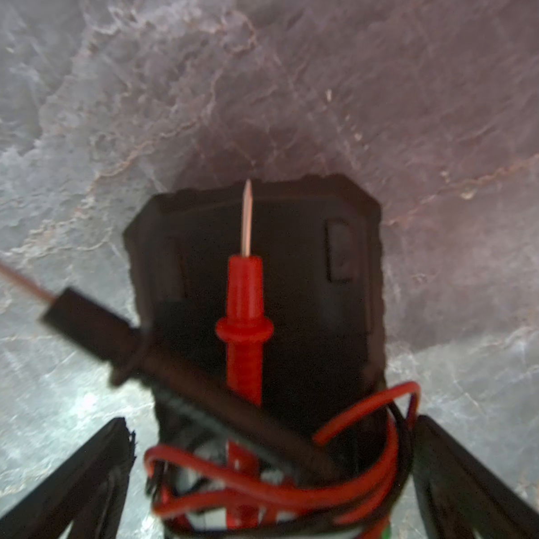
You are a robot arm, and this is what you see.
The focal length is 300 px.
What depth does the camera see the black multimeter at pixel column 298, row 270 at (inches)? Reply in plain English.
Answer: Roughly 2.9 inches.
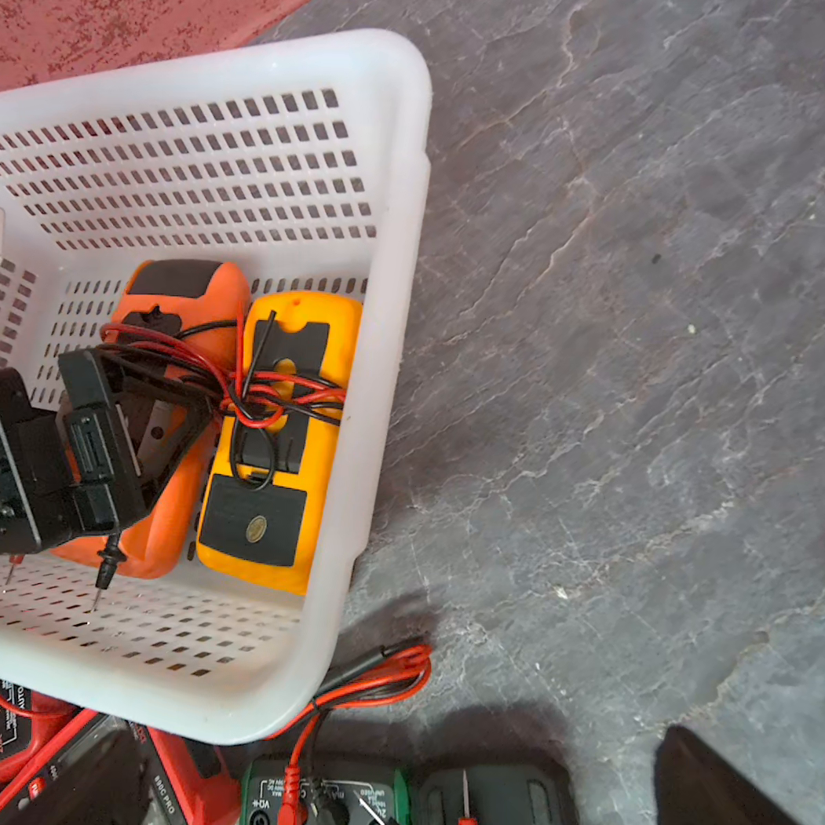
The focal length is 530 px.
What depth does the camera see the yellow multimeter at pixel column 291, row 507 at (inches)? Reply in plain English.
Answer: Roughly 9.6 inches.
